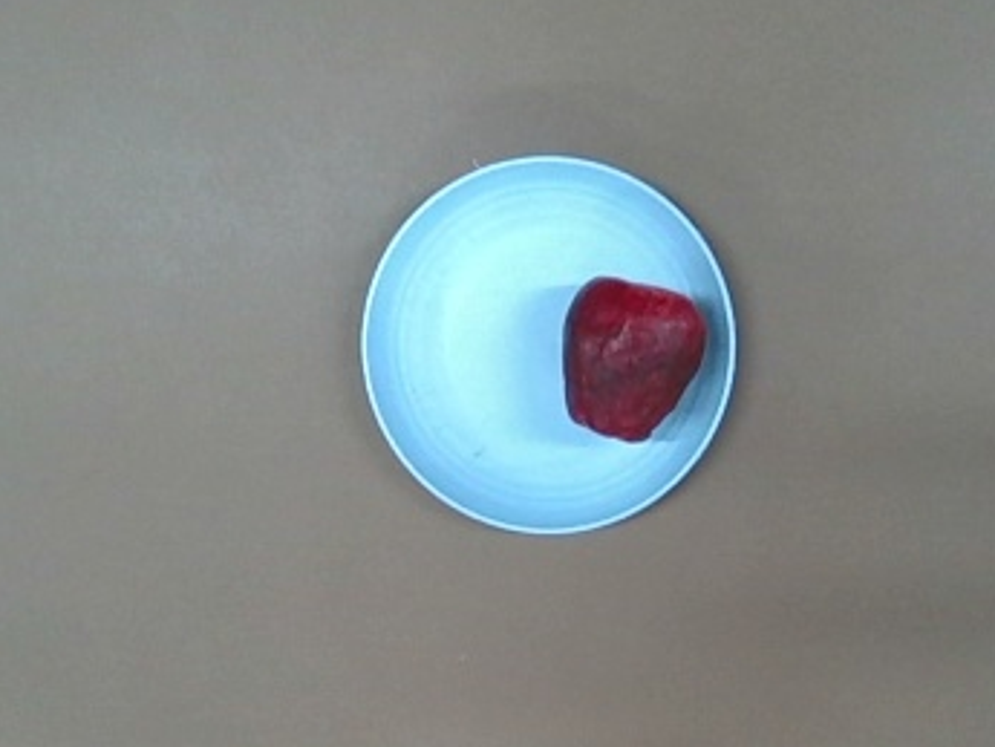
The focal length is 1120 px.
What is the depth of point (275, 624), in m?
0.661
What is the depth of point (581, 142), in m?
0.596
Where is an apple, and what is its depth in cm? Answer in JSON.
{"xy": [633, 359], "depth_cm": 56.8}
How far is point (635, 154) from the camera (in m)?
0.596
